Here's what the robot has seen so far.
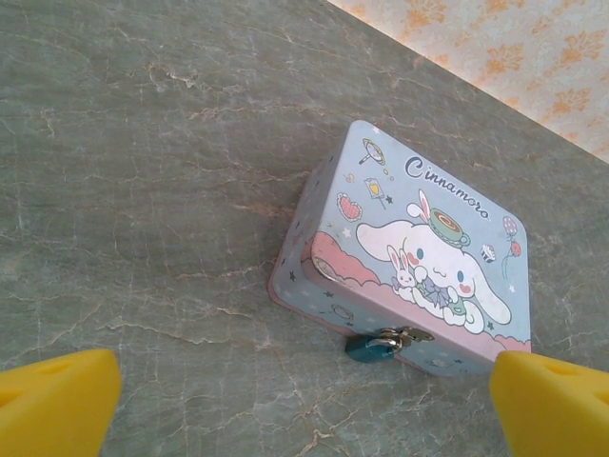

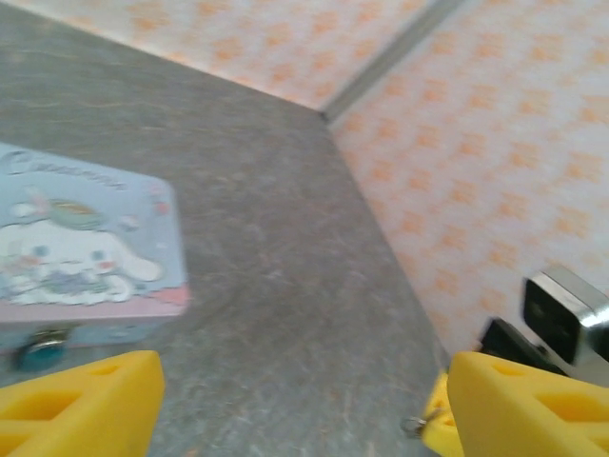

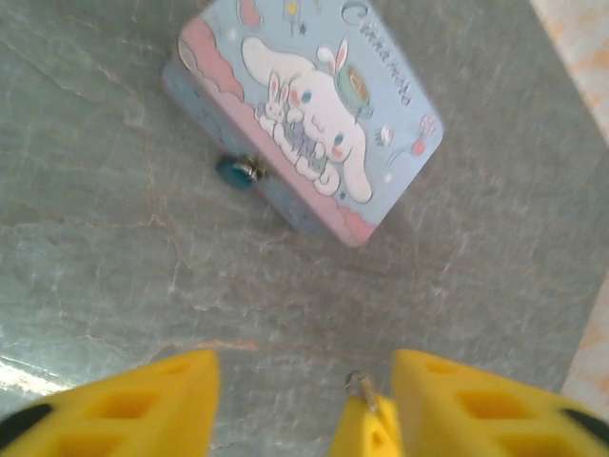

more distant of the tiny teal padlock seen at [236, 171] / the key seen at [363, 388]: the tiny teal padlock
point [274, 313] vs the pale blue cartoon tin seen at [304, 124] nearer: the pale blue cartoon tin seen at [304, 124]
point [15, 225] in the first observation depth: 21 cm
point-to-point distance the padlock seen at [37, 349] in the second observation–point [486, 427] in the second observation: 28 cm
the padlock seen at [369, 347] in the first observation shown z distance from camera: 26 cm
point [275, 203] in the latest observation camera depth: 29 cm
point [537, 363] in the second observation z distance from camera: 24 cm
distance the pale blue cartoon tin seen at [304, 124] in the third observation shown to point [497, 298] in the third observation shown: 38 cm
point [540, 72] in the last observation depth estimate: 48 cm
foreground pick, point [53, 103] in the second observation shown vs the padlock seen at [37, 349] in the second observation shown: the padlock seen at [37, 349] in the second observation shown
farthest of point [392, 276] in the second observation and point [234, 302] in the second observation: point [392, 276] in the second observation
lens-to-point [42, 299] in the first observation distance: 21 cm
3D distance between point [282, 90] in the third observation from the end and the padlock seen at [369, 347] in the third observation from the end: 24 cm
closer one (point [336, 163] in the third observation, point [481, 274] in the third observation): point [336, 163] in the third observation
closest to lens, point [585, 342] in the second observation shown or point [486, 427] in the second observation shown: point [486, 427] in the second observation shown
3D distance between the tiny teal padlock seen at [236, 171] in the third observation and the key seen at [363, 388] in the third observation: 17 cm
